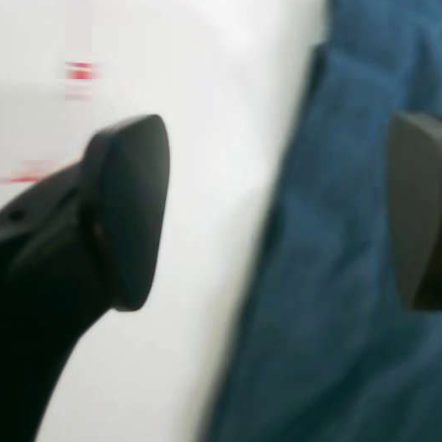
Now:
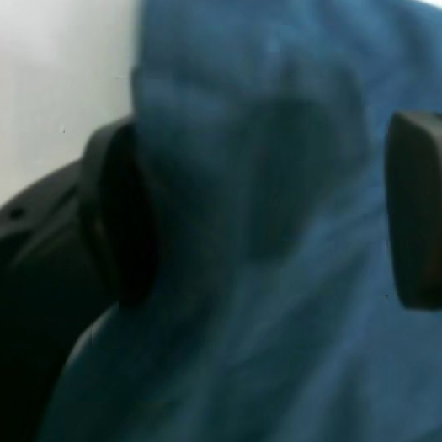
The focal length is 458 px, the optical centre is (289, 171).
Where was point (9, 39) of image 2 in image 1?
[254, 38]
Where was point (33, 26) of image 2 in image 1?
[267, 29]
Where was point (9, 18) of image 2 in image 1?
[253, 26]
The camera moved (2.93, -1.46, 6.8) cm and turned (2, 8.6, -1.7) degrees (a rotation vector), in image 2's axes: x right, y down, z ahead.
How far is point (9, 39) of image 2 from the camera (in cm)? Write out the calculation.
Match in image 1: (254, 38)
Lens distortion: small
Corrected for the turn = (254, 38) rotated by (-2, -8.6, 1.7) degrees = (188, 50)
Disparity in x = 188 − 9 = 179 px
Pixels from centre = 188 − 289 = -101 px
Depth = (focal length × move right − pixels from centre × move ahead) / disparity = (458 × 2.93 − (-101) × 6.8) / 179 = (1341.94 − (-686.8)) / 179 = 2028.74 / 179 = 11.3 cm
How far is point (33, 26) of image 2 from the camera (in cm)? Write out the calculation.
Match in image 1: (267, 29)
Lens distortion: small
Corrected for the turn = (267, 29) rotated by (-2, -8.6, 1.7) degrees = (202, 42)
Disparity in x = 202 − 33 = 169 px
Pixels from centre = 202 − 289 = -87 px
Depth = (focal length × move right − pixels from centre × move ahead) / disparity = (458 × 2.93 − (-87) × 6.8) / 169 = (1341.94 − (-591.6)) / 169 = 1933.54 / 169 = 11.4 cm
